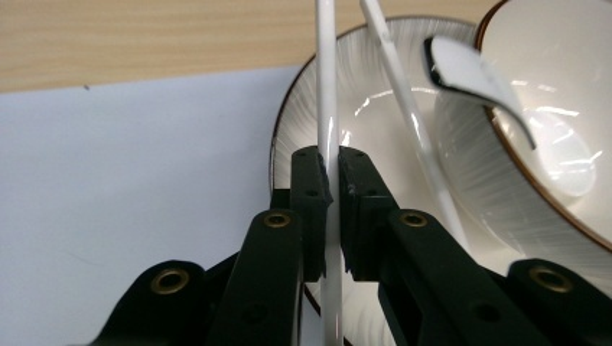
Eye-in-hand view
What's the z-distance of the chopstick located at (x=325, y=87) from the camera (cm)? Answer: 10.4
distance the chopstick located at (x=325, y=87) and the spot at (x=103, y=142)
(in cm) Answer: 11.3
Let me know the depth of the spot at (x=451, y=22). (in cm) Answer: 16.4
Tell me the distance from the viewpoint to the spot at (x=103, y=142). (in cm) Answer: 14.8
